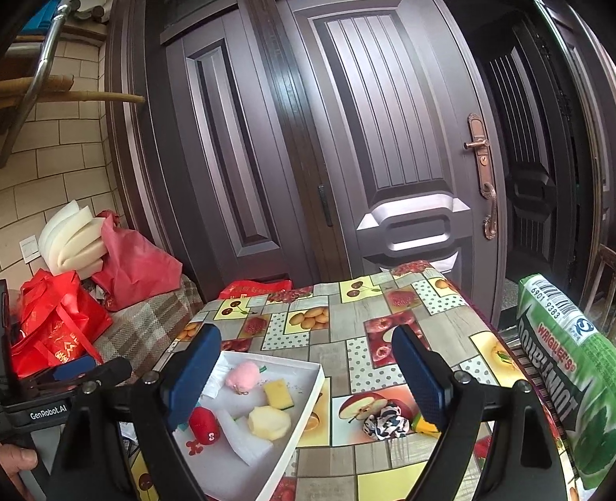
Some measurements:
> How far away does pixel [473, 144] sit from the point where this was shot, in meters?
Looks like 0.749 m.
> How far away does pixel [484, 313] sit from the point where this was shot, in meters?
Looks like 1.019 m.
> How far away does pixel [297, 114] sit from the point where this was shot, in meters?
Looks like 0.739 m.
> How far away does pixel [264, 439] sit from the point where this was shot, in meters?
Looks like 0.292 m.
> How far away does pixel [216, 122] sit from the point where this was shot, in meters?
Looks like 0.900 m.
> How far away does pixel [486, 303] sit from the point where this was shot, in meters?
Looks like 0.998 m.
